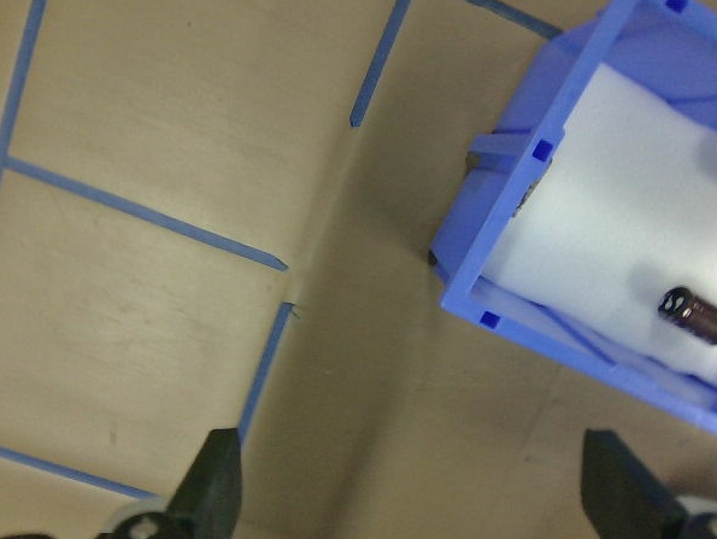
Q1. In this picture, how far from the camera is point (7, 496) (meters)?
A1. Roughly 0.471 m.

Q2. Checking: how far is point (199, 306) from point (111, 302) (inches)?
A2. roughly 2.7 in

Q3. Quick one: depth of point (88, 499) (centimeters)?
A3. Its depth is about 47.4 cm.

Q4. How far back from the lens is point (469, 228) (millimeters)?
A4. It's 362 mm away.

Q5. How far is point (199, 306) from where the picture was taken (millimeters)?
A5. 436 mm from the camera.

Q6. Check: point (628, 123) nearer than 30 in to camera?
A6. Yes.

